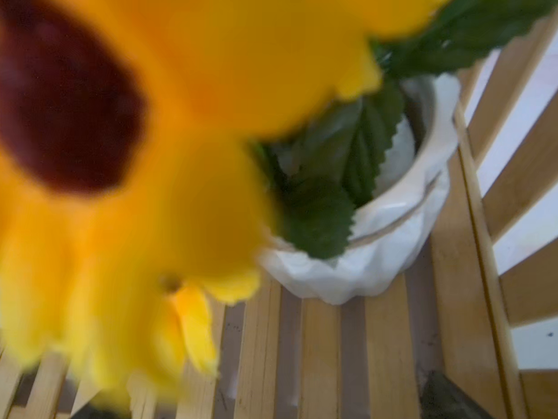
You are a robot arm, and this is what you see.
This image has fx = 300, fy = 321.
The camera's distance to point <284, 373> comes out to 147 mm.
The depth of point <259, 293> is 162 mm.
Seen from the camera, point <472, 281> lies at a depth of 142 mm.
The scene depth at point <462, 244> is 150 mm.
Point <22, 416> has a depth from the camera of 163 mm.
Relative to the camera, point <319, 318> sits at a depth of 149 mm.
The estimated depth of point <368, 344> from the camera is 140 mm.
